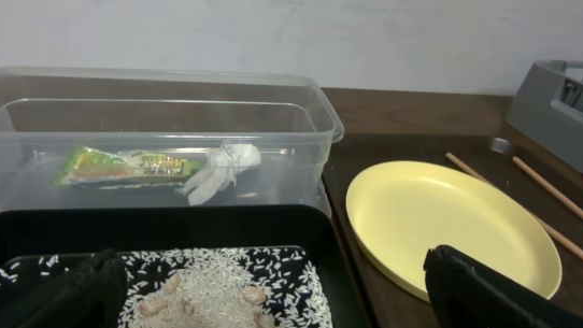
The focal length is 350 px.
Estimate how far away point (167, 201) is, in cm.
29.5
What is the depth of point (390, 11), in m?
0.56
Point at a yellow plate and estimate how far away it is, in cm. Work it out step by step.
Position in the image: (423, 207)
Edges: (356, 232), (541, 227)
Span in pixels = sqrt((541 - 356)^2 + (232 - 227)^2) = 185 px
Actual span ≈ 17.4 cm
Distance = focal length * actual span / span in pixels = 350 * 17.4 / 185 = 32.9 cm
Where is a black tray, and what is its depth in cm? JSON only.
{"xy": [16, 233], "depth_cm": 26.1}
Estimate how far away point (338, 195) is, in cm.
36.7
